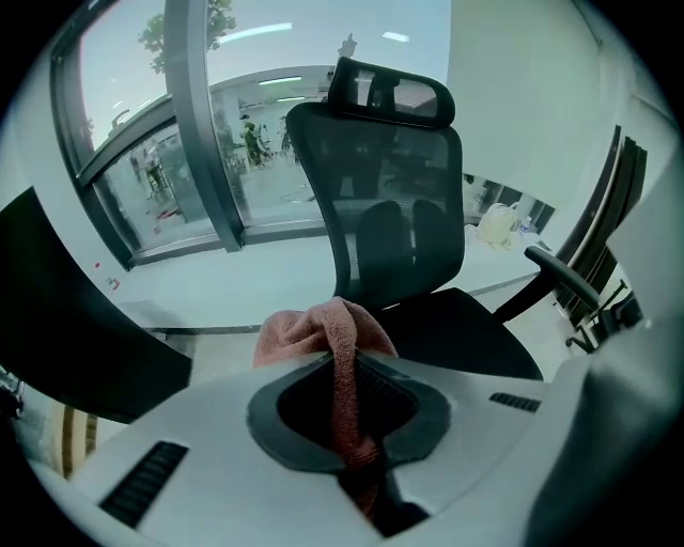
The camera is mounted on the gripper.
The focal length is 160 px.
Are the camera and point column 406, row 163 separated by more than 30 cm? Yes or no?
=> Yes.
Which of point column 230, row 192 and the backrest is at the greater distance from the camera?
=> point column 230, row 192
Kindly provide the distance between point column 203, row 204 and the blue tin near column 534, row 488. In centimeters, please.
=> Blue tin not visible.
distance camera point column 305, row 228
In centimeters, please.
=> 74.2
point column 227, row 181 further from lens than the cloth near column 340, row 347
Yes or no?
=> Yes.
